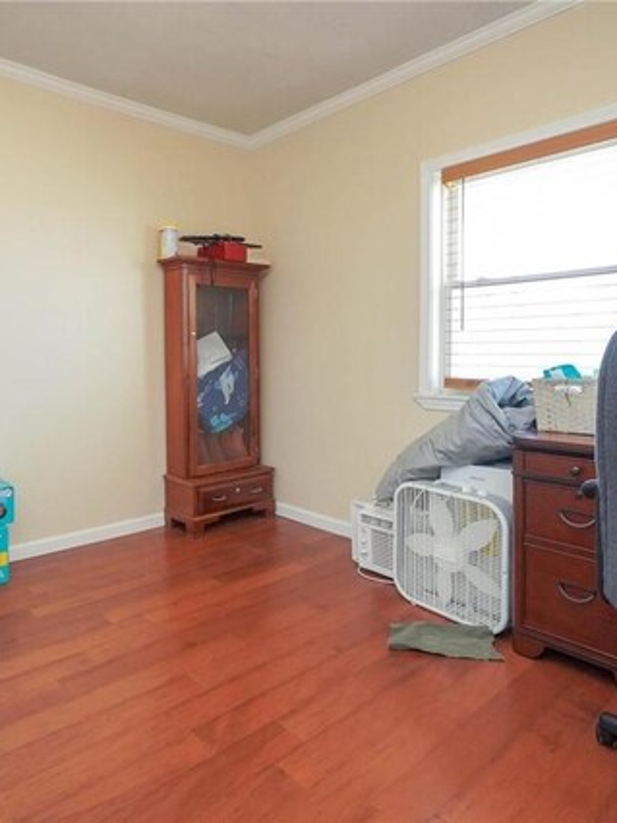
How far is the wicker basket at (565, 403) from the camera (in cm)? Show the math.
Endpoints: (533, 403), (597, 403)
True span ≈ 21.8 cm
Span in the image = 597 − 533 = 64 px
Focal length ≈ 580 px
Distance = focal length × true span ÷ span in the image = 580 × 21.8 ÷ 64 = 197.6 cm
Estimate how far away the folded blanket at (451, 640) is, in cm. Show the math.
Endpoints: (387, 641), (501, 654)
True span ≈ 40.5 cm
Span in the image = √((501 − 387)² + (654 − 641)²) = 115 px
Distance = focal length × true span ÷ span in the image = 580 × 40.5 ÷ 115 = 204.3 cm
